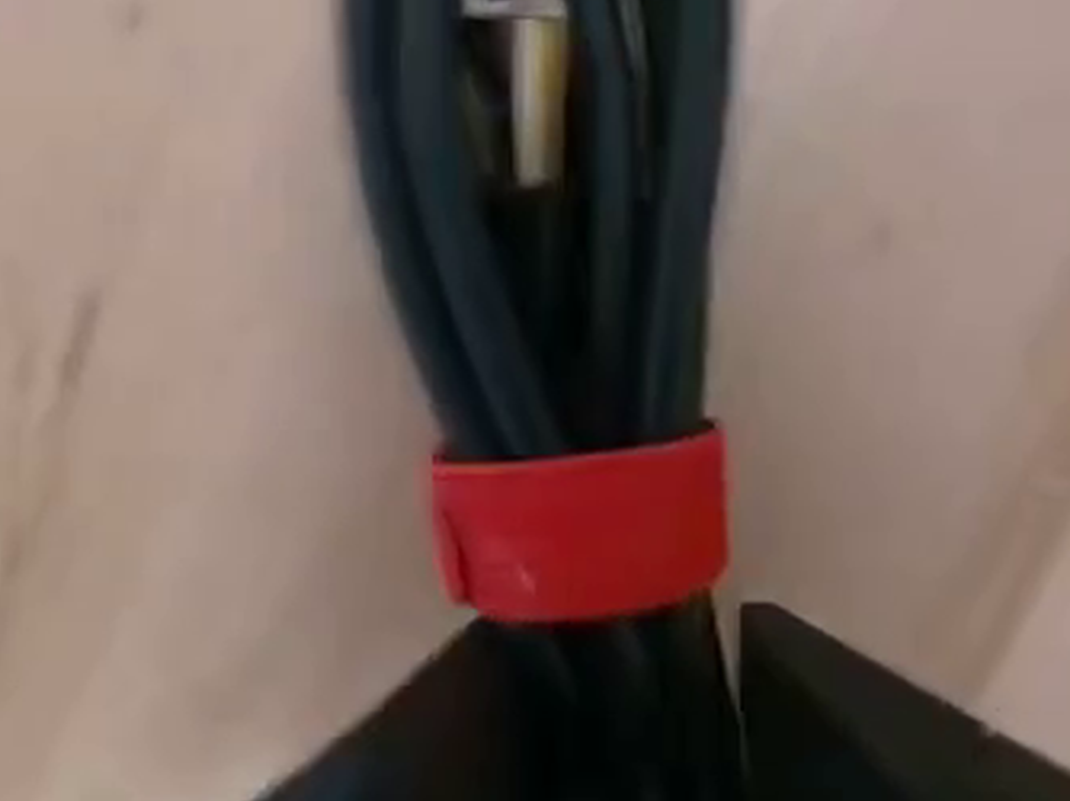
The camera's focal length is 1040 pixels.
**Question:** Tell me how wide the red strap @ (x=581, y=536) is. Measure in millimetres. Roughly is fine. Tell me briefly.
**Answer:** About 13 mm, judging by the image.

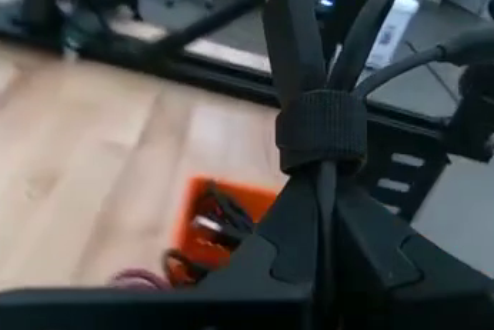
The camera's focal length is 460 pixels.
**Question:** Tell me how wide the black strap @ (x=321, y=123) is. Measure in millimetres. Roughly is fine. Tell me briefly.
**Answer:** About 21 mm, judging by the image.

